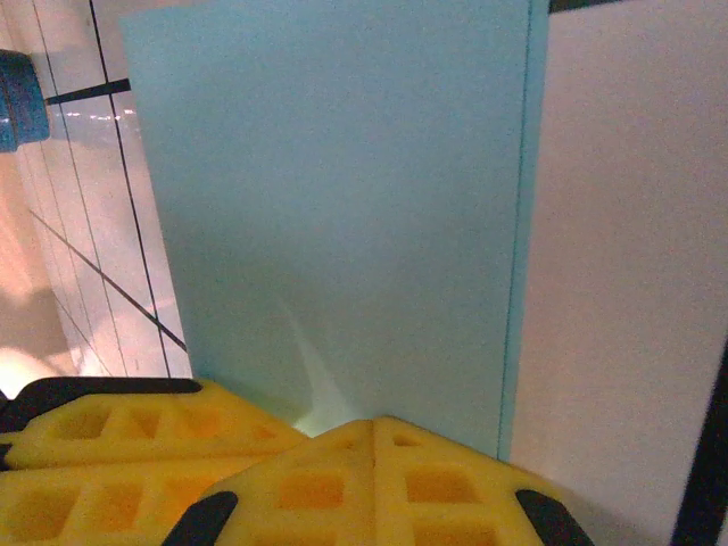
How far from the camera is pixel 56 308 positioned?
1.905 ft

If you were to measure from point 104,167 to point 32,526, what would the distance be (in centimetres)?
17.1

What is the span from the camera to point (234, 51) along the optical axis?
0.089 meters

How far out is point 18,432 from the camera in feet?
0.306

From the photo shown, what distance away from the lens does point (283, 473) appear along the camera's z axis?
2.75 inches

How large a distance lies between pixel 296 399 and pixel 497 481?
58 millimetres

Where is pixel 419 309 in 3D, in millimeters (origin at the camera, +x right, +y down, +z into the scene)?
(9, 5, 75)

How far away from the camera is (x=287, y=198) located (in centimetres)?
9.0

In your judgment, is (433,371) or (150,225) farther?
(150,225)

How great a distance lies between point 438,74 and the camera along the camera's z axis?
0.060 metres

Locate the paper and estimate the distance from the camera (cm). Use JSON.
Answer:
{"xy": [341, 192], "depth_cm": 8.0}

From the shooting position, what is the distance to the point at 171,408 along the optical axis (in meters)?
0.105

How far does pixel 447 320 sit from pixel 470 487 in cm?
2.6

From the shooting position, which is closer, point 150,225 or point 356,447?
point 356,447

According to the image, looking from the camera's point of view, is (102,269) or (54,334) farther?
(54,334)

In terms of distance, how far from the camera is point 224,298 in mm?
117

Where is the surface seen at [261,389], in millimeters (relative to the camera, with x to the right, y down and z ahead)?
(-27, 30, 120)

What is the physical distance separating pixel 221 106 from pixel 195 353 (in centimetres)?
7.8
